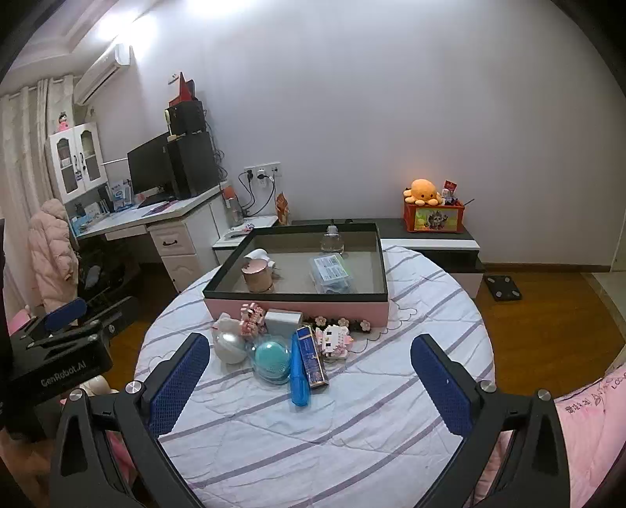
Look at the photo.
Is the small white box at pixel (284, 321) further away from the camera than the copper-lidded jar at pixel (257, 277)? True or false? false
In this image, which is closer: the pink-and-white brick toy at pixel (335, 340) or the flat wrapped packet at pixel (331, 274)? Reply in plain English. It looks like the pink-and-white brick toy is nearer.
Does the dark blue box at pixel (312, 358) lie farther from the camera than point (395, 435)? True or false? true
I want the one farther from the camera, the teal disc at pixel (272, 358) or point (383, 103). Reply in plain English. The more distant is point (383, 103).
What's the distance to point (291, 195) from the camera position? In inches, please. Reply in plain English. Its depth is about 58.0 in.
